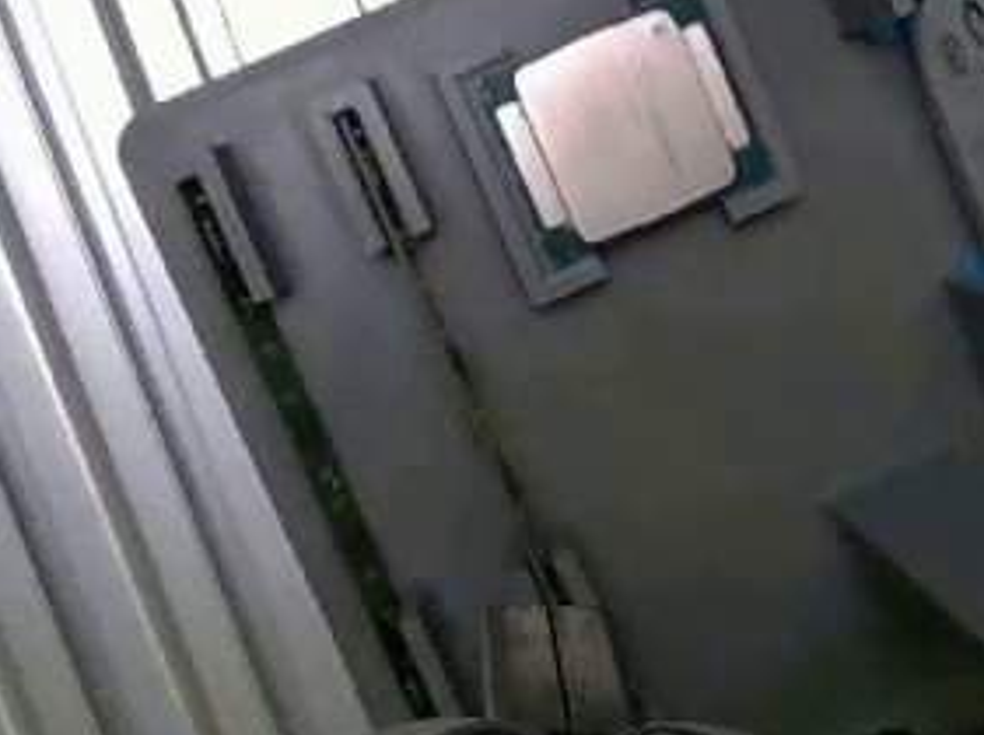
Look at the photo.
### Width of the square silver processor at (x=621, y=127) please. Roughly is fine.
0.05 metres.

